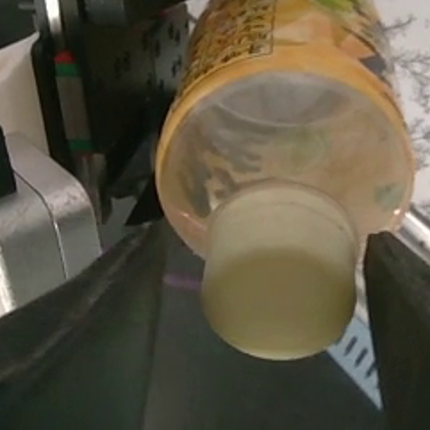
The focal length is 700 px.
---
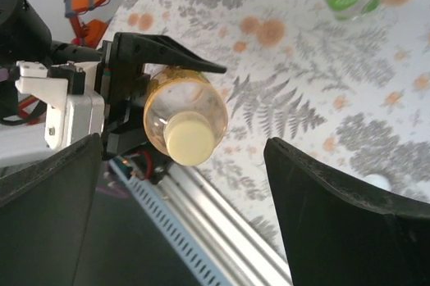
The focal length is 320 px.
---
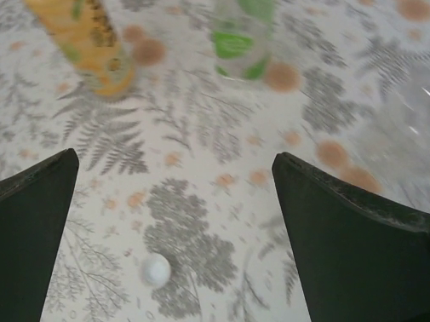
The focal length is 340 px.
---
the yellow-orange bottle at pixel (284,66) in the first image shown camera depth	15.0 cm
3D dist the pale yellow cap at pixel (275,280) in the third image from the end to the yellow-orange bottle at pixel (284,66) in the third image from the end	4.6 cm
